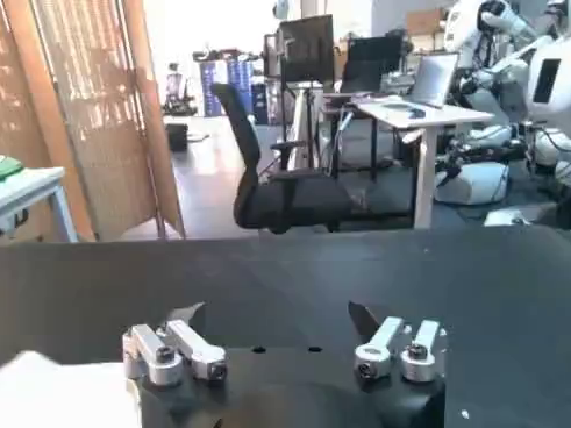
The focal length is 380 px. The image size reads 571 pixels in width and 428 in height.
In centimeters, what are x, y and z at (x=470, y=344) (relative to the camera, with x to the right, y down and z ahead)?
(18.2, 12.9, 38.4)

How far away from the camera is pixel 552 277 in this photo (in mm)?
486

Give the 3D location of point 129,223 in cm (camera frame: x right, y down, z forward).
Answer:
(-107.1, 6.7, 253.4)

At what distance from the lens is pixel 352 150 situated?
398.5 centimetres

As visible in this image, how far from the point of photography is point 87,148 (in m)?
2.180

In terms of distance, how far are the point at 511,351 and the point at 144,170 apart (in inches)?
101.36

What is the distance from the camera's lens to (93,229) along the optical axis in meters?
2.278

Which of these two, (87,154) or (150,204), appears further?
(150,204)

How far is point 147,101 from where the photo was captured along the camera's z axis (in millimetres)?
2204

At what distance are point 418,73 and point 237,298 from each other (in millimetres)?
1748

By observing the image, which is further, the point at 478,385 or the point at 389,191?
the point at 389,191

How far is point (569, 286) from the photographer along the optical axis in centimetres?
46.6

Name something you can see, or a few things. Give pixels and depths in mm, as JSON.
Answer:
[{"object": "shirt", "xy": [14, 390], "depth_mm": 348}]

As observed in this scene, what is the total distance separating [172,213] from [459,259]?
7.014ft

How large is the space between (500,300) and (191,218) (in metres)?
2.780

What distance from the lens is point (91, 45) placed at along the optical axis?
210.5 cm

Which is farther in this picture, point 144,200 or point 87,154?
point 144,200

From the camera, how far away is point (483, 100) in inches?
93.11
